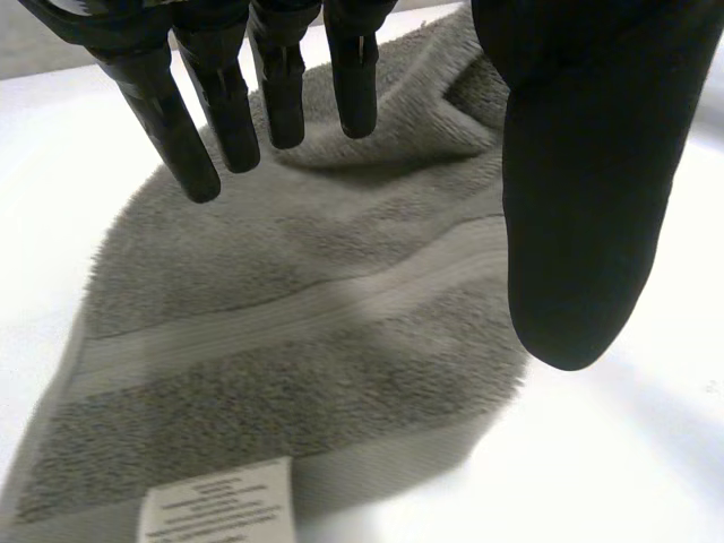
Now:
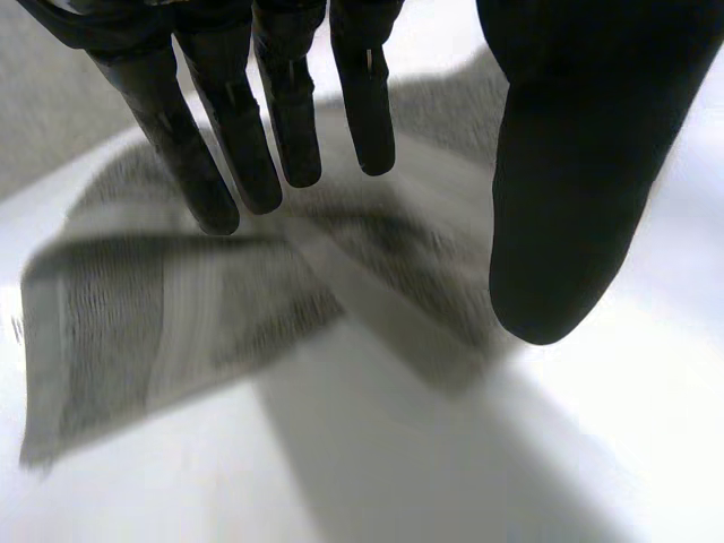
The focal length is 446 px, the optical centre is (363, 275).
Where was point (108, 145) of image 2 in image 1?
[46, 77]
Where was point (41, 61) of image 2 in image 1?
out of view
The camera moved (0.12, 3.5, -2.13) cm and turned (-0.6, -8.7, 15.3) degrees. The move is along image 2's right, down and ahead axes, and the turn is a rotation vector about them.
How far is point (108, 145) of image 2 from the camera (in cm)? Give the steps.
Match in image 1: (46, 77)
Lens distortion: small
With the camera's turn undone = (46, 77) rotated by (0.6, 8.7, -15.3) degrees = (101, 165)
Disparity in y = 165 - 145 = 20 px
Pixels from centre = 165 - 275 = -110 px
Depth = (focal length * move down - pixels from centre * move ahead) / disparity = (446 * 3.5 - (-110) * (-2.13)) / 20 = (1561 - 234.3) / 20 = 1326.7 / 20 = 66.3 cm
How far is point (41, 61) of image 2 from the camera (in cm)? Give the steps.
Match in image 1: out of view, so can't triangulate
Depth by eye ≈ 59.7 cm
